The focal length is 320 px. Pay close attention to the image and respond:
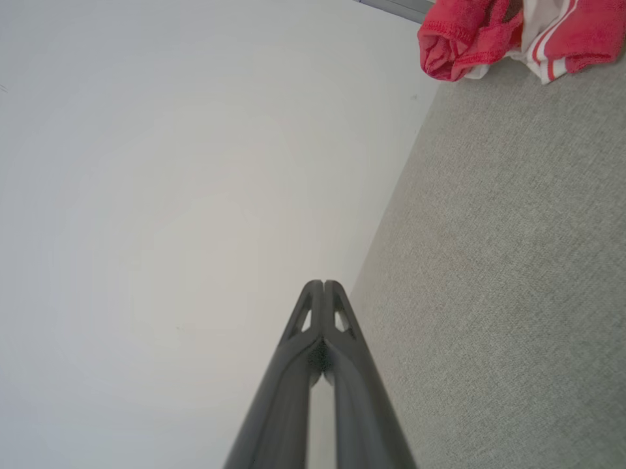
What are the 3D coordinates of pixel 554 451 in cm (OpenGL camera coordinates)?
(10.7, -9.6, -12.8)

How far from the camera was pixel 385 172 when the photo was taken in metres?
0.643

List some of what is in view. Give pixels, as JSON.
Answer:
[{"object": "garment", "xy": [490, 32]}]

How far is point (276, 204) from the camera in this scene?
66.0 centimetres

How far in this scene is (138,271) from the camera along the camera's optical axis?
2.127 feet

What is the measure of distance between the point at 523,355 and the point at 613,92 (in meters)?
0.128

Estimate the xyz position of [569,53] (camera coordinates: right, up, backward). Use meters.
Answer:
(0.135, 0.096, -0.167)

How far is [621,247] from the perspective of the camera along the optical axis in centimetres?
12.3

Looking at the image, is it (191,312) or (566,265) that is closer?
(566,265)

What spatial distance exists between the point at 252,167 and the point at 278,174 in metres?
0.049

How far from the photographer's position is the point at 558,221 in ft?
0.501

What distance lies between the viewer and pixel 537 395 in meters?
0.142

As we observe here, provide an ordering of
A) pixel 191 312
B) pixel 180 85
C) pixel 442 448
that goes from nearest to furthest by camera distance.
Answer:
pixel 442 448
pixel 180 85
pixel 191 312

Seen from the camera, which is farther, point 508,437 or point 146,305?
point 146,305

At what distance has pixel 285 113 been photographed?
0.596 m

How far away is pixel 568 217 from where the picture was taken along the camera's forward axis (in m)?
0.148

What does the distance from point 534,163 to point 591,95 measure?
1.54 inches

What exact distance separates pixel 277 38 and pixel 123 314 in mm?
604
